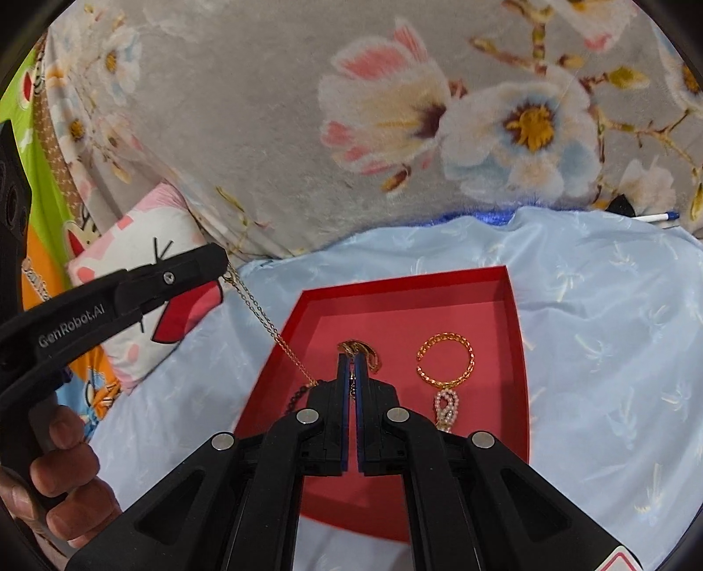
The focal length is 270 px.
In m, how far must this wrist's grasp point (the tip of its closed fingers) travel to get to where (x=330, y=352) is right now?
0.19

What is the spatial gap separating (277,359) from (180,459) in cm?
20.6

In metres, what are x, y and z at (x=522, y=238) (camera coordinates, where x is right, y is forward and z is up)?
(0.191, 0.260, 0.064)

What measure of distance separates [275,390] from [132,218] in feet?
1.65

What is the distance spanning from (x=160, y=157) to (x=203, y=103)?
195 mm

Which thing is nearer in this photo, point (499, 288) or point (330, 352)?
point (499, 288)

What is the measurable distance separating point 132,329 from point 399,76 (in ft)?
1.94

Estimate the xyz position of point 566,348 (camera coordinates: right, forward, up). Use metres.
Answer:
(0.197, 0.191, -0.048)

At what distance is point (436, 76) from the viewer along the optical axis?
0.682 feet

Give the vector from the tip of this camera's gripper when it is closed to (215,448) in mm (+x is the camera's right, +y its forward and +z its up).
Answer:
(-39, -70, -6)

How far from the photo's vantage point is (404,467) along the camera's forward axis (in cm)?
6.7

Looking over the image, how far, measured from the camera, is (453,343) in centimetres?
25.4

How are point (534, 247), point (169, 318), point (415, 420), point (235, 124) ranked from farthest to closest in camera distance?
point (169, 318) > point (235, 124) > point (534, 247) > point (415, 420)

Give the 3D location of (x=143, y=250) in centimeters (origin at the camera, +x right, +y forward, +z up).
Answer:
(-41.2, 41.4, 8.9)

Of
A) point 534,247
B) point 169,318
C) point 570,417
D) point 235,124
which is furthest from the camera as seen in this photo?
point 169,318

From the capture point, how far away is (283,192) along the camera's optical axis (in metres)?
0.40

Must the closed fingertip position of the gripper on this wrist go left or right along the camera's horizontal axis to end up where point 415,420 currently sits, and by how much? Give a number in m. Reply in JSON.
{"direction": "right", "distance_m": 0.018}

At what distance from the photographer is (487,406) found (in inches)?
7.68

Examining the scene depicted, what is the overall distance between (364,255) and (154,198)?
1.619 feet

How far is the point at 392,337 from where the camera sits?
291mm

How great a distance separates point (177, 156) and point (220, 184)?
108mm

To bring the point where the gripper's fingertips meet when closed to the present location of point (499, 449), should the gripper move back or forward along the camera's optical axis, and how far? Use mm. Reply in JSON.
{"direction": "back", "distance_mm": 69}

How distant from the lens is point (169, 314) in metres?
0.43

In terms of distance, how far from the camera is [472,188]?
1.052 feet

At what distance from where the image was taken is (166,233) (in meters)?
0.45

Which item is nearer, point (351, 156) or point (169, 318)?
point (351, 156)

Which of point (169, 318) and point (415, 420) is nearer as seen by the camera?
point (415, 420)
